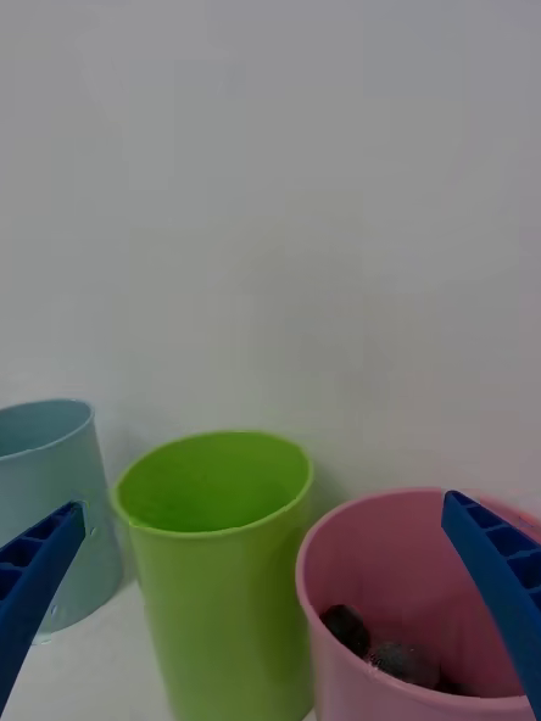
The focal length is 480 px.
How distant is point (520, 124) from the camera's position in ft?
0.98

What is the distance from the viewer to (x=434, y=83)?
0.32 meters

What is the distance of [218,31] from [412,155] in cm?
19.8

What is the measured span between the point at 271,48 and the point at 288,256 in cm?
15.8

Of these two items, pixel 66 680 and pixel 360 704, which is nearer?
pixel 360 704

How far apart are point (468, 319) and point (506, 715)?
9.17 inches

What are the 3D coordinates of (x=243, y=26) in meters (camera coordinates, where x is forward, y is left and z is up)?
(0.381, 0.022, 0.264)

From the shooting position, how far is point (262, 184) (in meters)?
0.41

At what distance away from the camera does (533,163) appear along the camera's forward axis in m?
0.30

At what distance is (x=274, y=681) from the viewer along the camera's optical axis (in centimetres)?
37.6

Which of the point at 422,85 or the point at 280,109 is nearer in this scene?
the point at 422,85

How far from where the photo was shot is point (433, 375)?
0.37m

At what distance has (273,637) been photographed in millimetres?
364

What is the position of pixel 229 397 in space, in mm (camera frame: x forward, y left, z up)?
(498, 43, -39)

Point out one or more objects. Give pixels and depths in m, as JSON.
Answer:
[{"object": "pink bin", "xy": [374, 700], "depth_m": 0.215}, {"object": "PET bottle", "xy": [394, 661], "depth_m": 0.353}]

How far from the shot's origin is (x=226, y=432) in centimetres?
46.0

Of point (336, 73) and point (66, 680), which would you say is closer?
point (336, 73)

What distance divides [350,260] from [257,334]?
11.8cm
